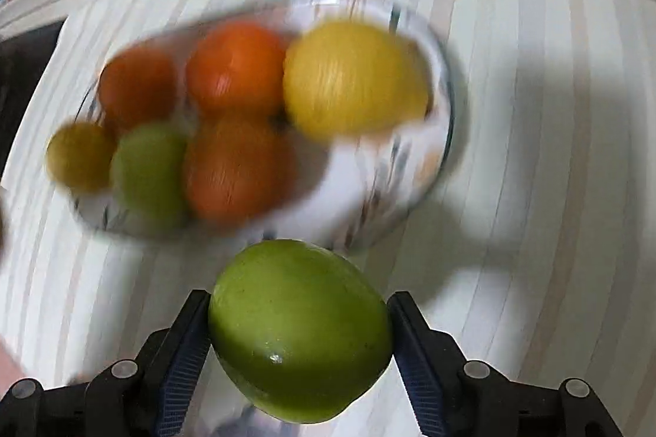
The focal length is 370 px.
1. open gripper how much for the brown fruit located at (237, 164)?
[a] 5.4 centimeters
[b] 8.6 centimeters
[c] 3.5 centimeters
[a]
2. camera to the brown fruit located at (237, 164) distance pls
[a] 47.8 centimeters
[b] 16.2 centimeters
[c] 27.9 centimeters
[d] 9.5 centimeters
[b]
